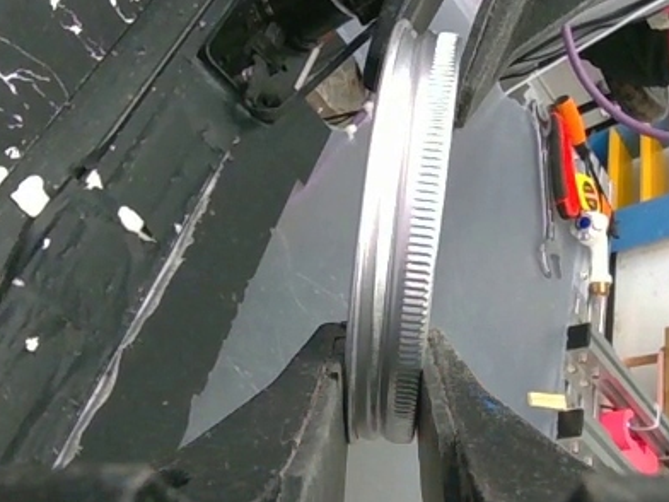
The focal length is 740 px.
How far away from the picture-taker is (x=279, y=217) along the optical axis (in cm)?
50.8

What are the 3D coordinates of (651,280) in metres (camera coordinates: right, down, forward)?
(1.245, 0.117, 2.802)

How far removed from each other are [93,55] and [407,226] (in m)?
0.367

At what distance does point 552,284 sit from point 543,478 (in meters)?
0.762

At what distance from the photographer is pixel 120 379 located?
1.279 ft

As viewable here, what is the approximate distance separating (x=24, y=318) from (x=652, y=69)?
4.857 ft

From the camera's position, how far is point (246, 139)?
50.3 centimetres

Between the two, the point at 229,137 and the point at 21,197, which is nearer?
the point at 21,197

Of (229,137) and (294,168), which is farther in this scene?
(294,168)

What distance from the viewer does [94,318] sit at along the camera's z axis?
15.43 inches

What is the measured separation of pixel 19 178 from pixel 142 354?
10.9 centimetres

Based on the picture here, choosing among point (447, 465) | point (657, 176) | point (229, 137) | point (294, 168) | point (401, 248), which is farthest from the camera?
point (657, 176)

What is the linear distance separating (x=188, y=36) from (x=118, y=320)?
0.201 meters

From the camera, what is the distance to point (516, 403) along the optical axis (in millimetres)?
681

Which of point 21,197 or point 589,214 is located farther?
point 589,214

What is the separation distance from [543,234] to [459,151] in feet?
0.551

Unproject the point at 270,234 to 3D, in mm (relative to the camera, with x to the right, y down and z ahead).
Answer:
(-41, -11, 495)

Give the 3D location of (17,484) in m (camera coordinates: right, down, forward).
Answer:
(-0.014, 0.011, 0.035)

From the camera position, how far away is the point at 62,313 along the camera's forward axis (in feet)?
1.249

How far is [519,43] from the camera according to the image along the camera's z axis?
176 millimetres

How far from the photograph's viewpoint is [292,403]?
9.9 centimetres

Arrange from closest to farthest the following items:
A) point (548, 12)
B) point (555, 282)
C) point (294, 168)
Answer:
point (548, 12) < point (294, 168) < point (555, 282)

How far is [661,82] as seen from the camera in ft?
5.039
